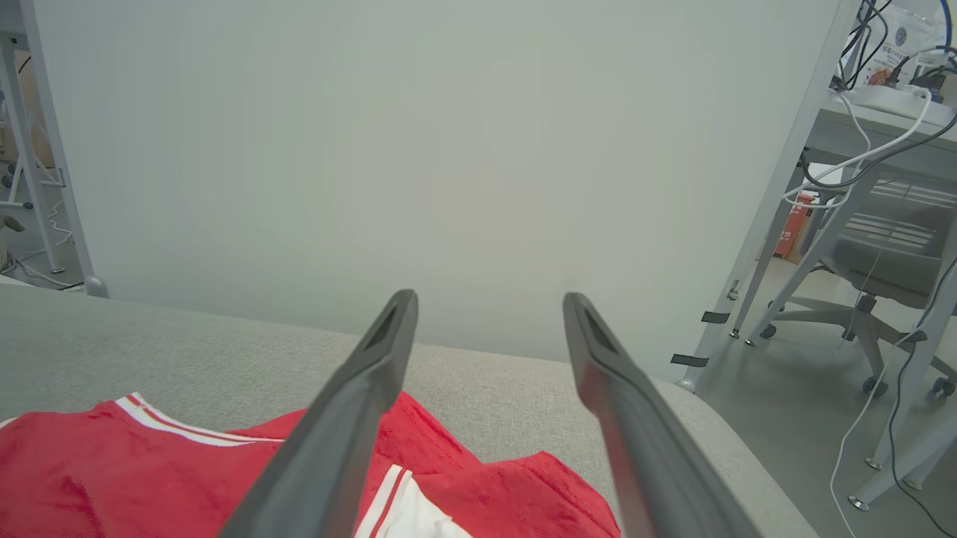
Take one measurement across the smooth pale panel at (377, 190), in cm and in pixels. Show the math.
Real size ≈ 118.1 cm
Edge pixels: (75, 190), (764, 190)
Size in pixels = 764 - 75 = 689 px
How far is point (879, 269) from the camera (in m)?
1.024
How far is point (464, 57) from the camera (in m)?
0.510
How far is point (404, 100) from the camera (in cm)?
53.5
